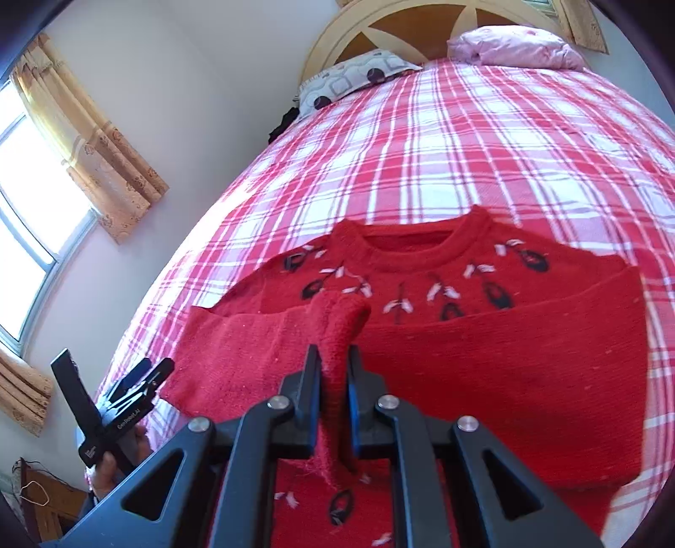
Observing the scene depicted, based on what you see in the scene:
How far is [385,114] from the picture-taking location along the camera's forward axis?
0.540 meters

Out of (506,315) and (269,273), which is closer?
(506,315)

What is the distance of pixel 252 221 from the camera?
467 mm

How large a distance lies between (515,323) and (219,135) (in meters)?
1.976

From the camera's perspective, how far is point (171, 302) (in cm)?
44.1

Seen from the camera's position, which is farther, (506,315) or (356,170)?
(356,170)

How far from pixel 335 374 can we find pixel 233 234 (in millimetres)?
448

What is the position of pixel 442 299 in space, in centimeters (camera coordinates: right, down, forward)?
(8.9, 0.9, 19.2)

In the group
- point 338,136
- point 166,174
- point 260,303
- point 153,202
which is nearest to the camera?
point 260,303

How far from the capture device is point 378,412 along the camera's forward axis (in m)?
0.074

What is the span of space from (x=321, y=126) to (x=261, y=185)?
342mm

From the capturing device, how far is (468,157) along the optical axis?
0.288 metres

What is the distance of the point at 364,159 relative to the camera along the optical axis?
40.7 cm

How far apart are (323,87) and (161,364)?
1195mm

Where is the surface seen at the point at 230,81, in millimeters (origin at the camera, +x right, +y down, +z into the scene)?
(-748, -1570, 1384)

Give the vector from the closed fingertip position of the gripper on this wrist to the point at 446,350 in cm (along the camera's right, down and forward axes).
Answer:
(8.0, 0.6, 3.3)

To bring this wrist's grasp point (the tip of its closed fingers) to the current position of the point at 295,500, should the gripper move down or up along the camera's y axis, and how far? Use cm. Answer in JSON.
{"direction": "down", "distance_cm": 11.9}

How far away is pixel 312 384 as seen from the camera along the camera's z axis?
0.089 m

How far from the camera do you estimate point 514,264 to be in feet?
0.570

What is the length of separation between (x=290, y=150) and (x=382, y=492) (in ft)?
2.642

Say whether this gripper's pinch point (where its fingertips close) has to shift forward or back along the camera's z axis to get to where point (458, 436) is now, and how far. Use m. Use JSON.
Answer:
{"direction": "back", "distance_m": 0.070}

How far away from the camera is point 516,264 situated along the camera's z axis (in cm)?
17.2

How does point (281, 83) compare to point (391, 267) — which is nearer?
point (391, 267)

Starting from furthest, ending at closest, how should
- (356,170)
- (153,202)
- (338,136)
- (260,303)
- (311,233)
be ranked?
(153,202)
(338,136)
(356,170)
(311,233)
(260,303)

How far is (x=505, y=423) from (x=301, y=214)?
1.182 ft

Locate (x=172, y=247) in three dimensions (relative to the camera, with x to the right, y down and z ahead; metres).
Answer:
(-0.926, -0.239, 1.315)

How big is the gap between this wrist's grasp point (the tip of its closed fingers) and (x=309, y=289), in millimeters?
143
